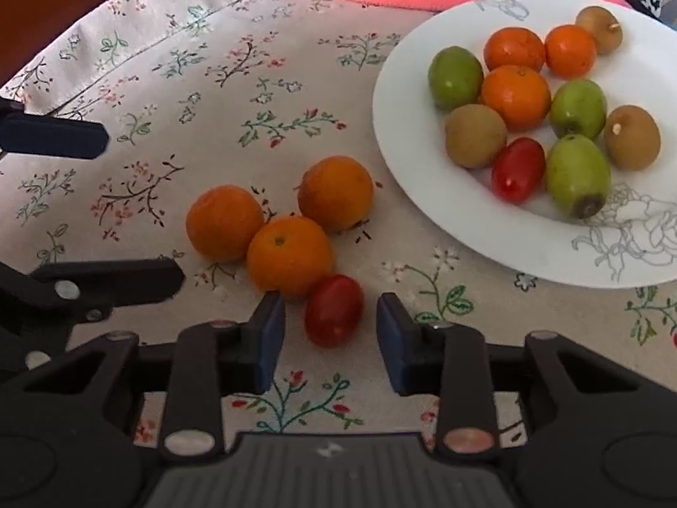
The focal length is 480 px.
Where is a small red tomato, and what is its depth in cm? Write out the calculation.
Pixel: (333, 319)
Endpoints: (322, 347), (346, 275)
Apparent size = sqrt((346 - 322)**2 + (347 - 275)**2) = 76 px
Actual size ~ 2.7 cm
Depth = focal length * actual size / apparent size = 480 * 2.7 / 76 = 17.1 cm
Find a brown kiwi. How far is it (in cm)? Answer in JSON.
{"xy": [597, 20], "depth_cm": 21.8}
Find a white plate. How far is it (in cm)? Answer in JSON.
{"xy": [669, 219], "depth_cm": 15.8}
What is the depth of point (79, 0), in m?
0.332
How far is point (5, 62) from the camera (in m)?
0.311
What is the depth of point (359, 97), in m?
0.255
